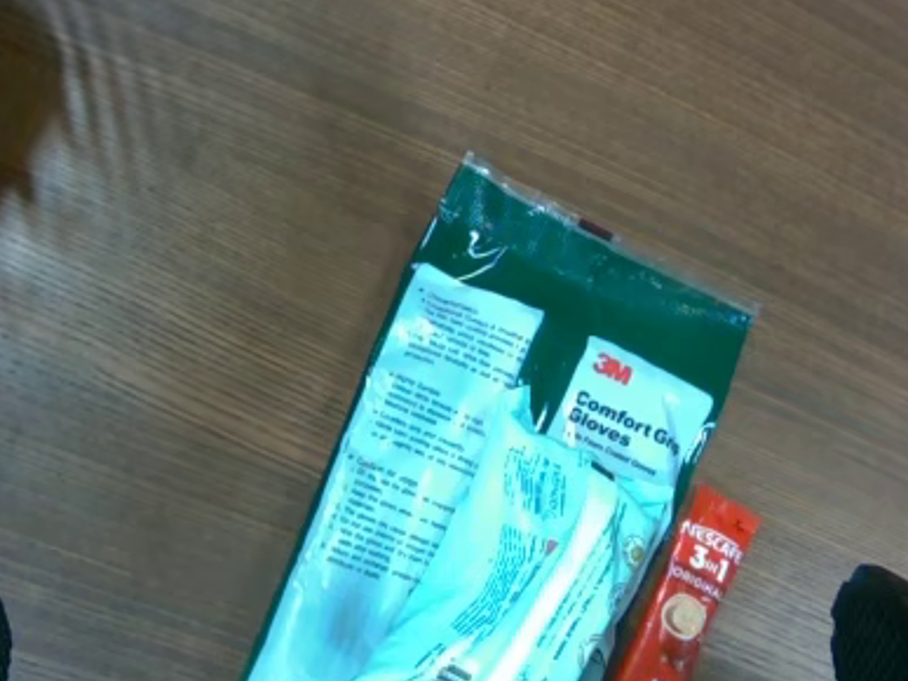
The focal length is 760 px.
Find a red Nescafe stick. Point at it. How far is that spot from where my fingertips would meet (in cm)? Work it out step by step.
Where the fingertips would meet: pixel (431, 616), depth ~ 9.5 cm
Red Nescafe stick: pixel (714, 534), depth ~ 30.3 cm
Ahead = object depth - fingertip depth = 30.3 - 9.5 = 20.8 cm
Right of the fingertips ~ 11.1 cm
Down from the fingertips ~ 4.1 cm
Total distance = sqrt(ahead**2 + right**2 + down**2) = sqrt(20.8**2 + 11.1**2 + 4.1**2) = 23.9 cm
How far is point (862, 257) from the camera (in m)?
0.345
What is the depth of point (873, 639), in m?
0.084
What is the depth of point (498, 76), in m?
0.321
